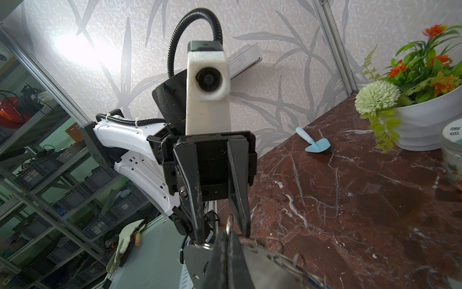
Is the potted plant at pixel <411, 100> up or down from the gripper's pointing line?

up

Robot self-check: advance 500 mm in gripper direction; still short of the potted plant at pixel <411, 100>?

no

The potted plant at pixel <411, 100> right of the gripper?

yes

